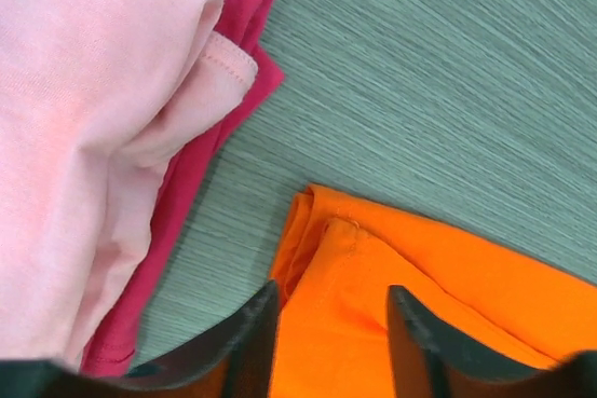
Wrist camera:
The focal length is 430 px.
- Compared with the orange cloth seen at (x=348, y=248), is the magenta cloth seen at (x=108, y=356) on the right or the left in the picture?
- Left.
- Relative to the photo, should the magenta cloth seen at (x=108, y=356) be pushed down or up so it arrives at the orange cloth seen at (x=348, y=248)?
- Up.
